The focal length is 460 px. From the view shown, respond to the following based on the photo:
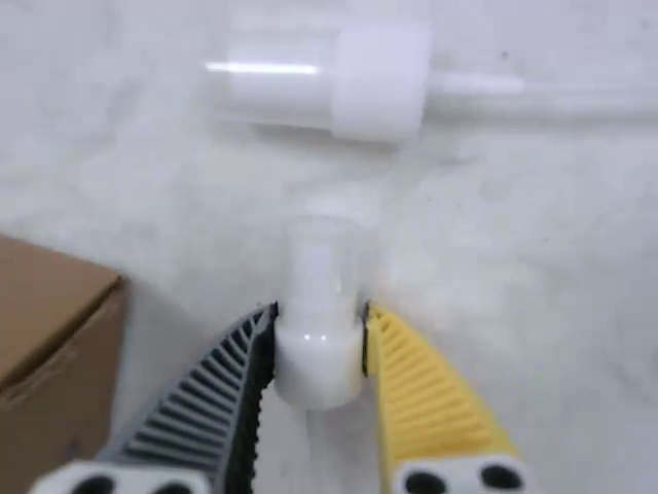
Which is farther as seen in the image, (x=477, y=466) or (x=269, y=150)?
(x=269, y=150)

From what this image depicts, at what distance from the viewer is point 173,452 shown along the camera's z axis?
0.081 m

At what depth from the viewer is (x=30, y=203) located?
151 millimetres

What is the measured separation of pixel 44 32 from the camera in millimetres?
130

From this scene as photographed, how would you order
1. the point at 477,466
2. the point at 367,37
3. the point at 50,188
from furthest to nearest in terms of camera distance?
1. the point at 50,188
2. the point at 367,37
3. the point at 477,466

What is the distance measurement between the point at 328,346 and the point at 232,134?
66 millimetres

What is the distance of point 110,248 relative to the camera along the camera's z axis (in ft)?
0.503

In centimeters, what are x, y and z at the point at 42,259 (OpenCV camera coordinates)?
(-9.2, 0.4, 14.9)

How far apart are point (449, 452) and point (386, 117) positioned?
0.073 meters

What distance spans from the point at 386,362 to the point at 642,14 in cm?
9.8

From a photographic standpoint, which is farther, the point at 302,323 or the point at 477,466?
the point at 302,323

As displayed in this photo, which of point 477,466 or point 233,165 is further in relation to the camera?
point 233,165

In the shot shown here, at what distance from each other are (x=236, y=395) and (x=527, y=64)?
0.102m

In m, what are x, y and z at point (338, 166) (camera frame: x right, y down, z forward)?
(0.002, -0.023, 0.131)

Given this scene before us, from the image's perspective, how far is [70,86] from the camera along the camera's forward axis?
0.135 meters

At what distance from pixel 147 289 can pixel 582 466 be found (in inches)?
6.10

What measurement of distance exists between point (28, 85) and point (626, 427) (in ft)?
0.682

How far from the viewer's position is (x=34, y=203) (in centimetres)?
15.1

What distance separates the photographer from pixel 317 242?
0.382 feet

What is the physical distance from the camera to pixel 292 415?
166mm

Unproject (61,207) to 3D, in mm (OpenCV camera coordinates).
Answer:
(-87, -13, 150)

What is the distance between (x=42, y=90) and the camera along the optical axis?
0.137m

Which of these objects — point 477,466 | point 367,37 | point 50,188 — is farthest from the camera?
point 50,188
